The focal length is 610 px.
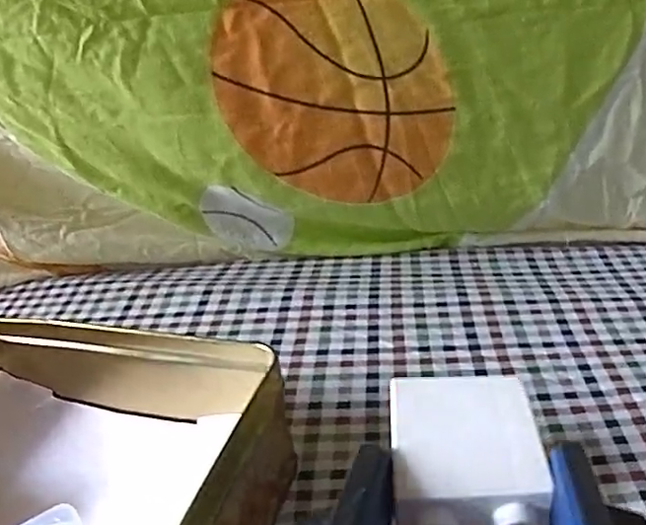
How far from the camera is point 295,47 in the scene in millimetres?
362

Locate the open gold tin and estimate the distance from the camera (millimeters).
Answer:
(251,415), 202 millimeters

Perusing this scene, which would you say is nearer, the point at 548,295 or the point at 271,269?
the point at 548,295

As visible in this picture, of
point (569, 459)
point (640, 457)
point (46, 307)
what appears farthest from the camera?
point (46, 307)

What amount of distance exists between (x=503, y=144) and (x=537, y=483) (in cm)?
31.8

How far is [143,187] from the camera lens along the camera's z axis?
0.414 m

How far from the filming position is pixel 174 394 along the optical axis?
0.873ft

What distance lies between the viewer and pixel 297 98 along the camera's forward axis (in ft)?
1.226

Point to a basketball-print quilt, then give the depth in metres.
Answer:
[329, 31], 0.359 metres

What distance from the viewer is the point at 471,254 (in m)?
0.434

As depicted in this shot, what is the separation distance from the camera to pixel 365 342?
33.8 cm

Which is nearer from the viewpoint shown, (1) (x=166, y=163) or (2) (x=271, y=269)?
(1) (x=166, y=163)

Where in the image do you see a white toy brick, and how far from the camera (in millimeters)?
(472, 480), 109 millimeters

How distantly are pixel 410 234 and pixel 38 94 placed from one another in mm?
285

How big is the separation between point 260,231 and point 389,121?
0.396 feet

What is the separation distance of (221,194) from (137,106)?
85 mm

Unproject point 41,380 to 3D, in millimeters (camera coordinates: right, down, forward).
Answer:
(-153, 58, 295)

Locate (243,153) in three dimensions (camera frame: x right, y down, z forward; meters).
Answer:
(-0.054, -0.071, 0.390)

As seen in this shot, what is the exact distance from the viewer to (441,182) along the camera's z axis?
1.309ft

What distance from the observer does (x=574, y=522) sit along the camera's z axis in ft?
0.275
